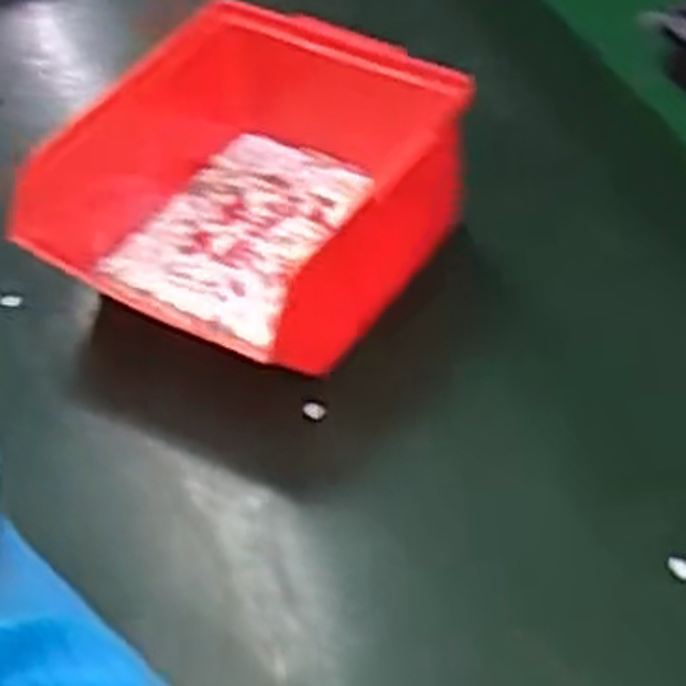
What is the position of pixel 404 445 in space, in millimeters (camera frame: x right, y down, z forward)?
(21, 35, 423)

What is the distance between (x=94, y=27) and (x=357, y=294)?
1.185ft

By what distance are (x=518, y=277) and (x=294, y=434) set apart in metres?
0.103

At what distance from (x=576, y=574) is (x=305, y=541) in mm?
87

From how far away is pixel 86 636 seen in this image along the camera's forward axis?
0.294 metres

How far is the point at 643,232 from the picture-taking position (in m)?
0.465

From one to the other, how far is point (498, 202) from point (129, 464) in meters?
0.171

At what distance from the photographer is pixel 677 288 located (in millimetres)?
450

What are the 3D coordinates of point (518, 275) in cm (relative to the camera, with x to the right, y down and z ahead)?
(6.5, -2.5, 46.2)

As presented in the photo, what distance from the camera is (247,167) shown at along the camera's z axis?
20.49 inches

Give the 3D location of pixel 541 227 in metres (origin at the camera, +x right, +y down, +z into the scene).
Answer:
(0.075, -0.044, 0.472)

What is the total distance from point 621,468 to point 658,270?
0.278 ft

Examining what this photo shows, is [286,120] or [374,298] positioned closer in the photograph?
[374,298]

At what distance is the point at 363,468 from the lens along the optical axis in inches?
16.62

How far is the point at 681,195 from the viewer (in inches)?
18.49

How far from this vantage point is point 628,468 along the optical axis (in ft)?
1.350

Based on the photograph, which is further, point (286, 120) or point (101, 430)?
point (286, 120)

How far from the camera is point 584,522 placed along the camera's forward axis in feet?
1.314

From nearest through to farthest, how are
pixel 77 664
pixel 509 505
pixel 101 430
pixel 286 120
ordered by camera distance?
pixel 77 664 → pixel 509 505 → pixel 101 430 → pixel 286 120

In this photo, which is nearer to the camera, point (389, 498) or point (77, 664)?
point (77, 664)

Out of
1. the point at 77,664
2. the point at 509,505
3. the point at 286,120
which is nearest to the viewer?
the point at 77,664

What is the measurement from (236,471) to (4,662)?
0.512 ft

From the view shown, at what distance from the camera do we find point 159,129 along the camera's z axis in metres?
0.507
